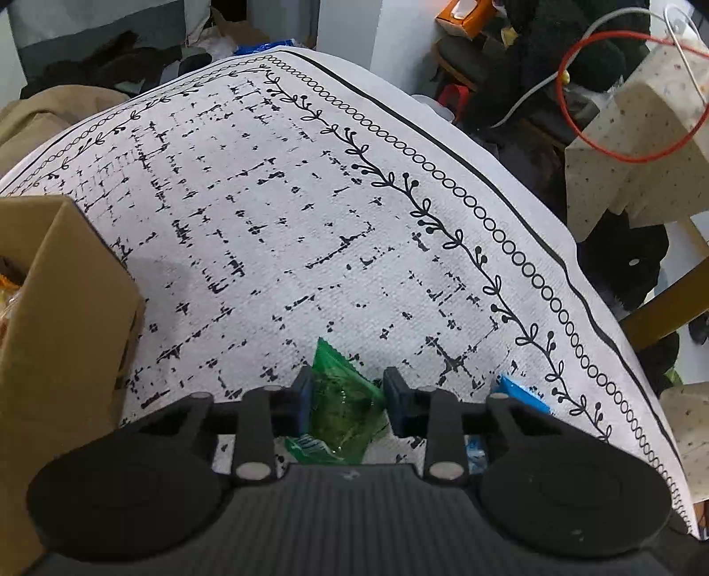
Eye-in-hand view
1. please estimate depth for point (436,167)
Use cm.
23.8 centimetres.
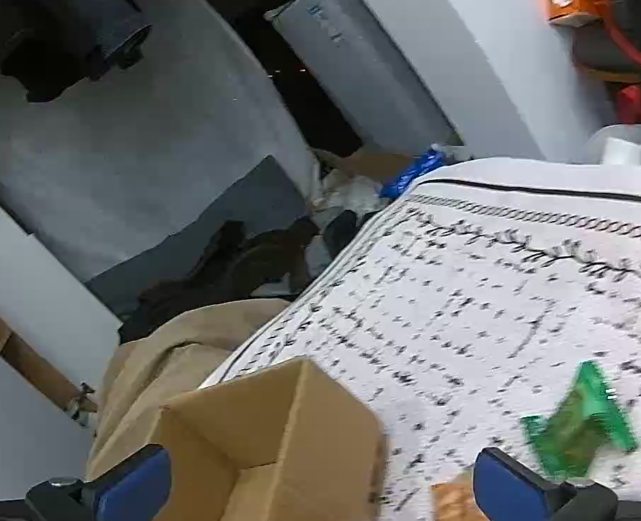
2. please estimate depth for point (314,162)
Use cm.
211.2 centimetres.
